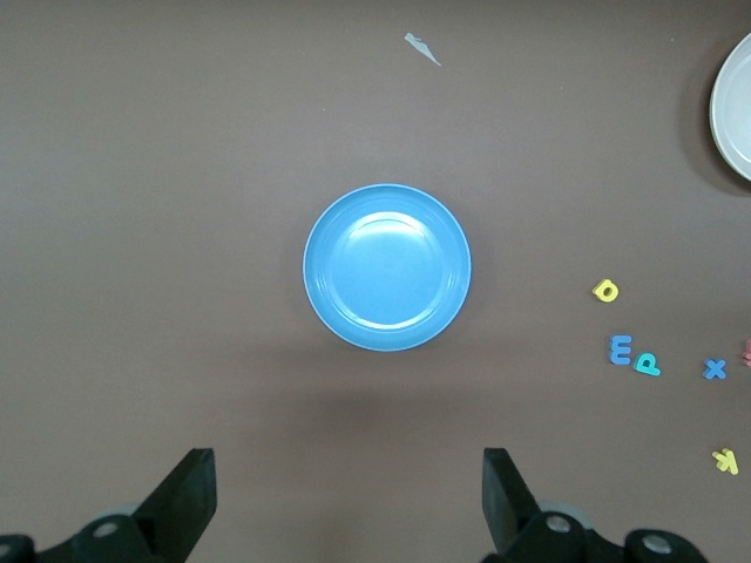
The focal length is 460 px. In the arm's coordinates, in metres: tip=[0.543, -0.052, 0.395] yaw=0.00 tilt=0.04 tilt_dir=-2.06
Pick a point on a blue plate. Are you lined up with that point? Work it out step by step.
Blue plate: pixel (387, 263)
Going straight down, the gripper lands at: (377, 296)
Gap right in the picture: about 0.014 m
Gap up in the picture: about 0.041 m
Picture right, in the arm's axes = (cos(yaw), sin(yaw)) = (cos(0.00), sin(0.00)) = (1.000, 0.000)
Picture up, in the arm's axes = (-sin(yaw), cos(yaw)) = (0.000, 1.000)
Move = gap right * picture right + gap up * picture up = 0.014 * (1.000, 0.000) + 0.041 * (0.000, 1.000) = (0.014, 0.041) m
Goal = tip + move = (0.543, -0.052) + (0.014, 0.041) = (0.557, -0.011) m
Distance to move = sqrt(0.014^2 + 0.041^2) = 0.043 m
Lined up (within 0.02 m)? 0.043 >= 0.02, so no
